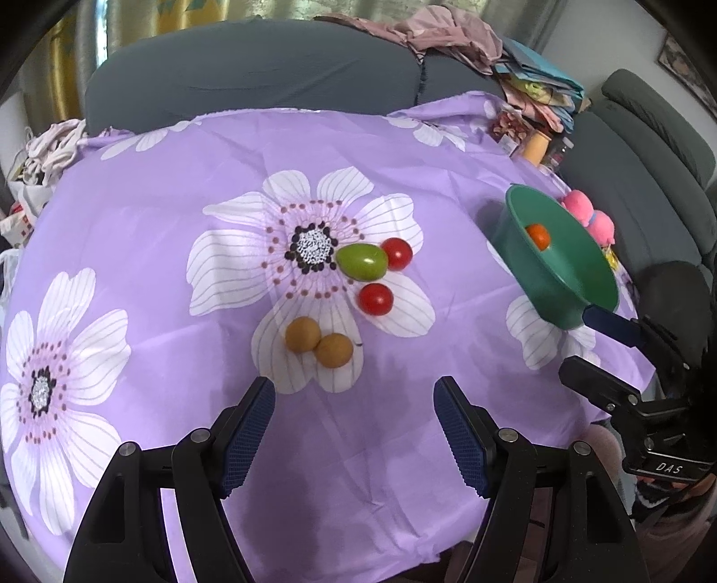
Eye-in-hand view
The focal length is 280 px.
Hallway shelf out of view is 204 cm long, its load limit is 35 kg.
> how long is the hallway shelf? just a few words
204 cm long
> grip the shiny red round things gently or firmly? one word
Gently
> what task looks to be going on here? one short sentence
The small fruit- or vegetable-like items seem to be getting sorted into the green container.
> For a two-finger grasp, how wide is the green mango-like fruit at (361, 261)? A rough figure will do.
roughly 5 cm
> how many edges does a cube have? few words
12 edges
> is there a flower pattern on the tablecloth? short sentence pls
Yes, the tablecloth has large white flowers on it.
